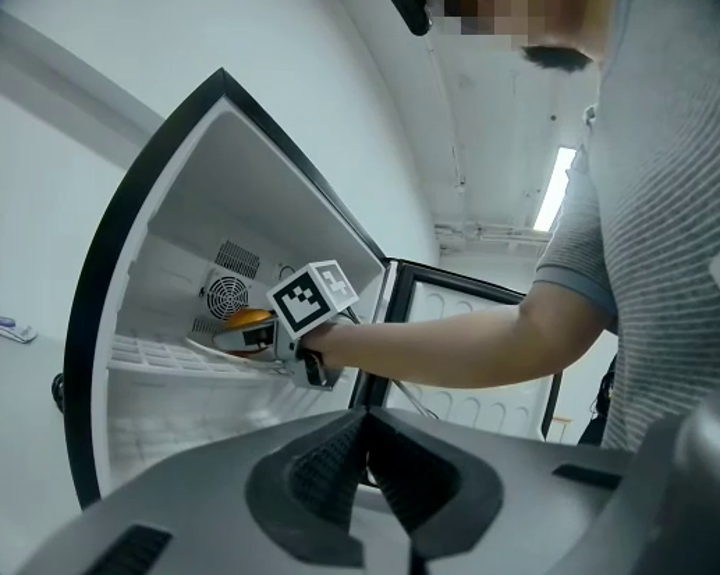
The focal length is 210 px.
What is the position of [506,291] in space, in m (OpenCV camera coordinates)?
(0.302, 0.005, 0.383)

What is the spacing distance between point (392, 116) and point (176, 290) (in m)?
2.135

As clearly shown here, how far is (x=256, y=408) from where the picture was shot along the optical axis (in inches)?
16.09

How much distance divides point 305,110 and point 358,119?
50.7 cm

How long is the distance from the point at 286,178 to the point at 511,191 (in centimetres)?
301.0

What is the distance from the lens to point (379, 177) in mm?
1551

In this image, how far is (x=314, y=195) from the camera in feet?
0.805

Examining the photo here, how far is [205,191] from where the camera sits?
25.7 cm

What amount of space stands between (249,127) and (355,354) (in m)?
0.257

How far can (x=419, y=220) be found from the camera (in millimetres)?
2505

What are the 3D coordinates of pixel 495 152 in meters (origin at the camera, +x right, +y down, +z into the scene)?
(1.437, -1.481, 1.835)

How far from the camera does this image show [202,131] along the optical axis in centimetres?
13.0

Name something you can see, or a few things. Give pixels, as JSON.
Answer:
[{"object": "fruit", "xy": [248, 318]}]

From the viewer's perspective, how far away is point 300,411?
1.317 feet

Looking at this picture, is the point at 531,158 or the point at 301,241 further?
the point at 531,158

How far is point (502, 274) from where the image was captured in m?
3.208

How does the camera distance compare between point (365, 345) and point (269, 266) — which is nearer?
point (365, 345)

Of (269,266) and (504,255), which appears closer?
(269,266)
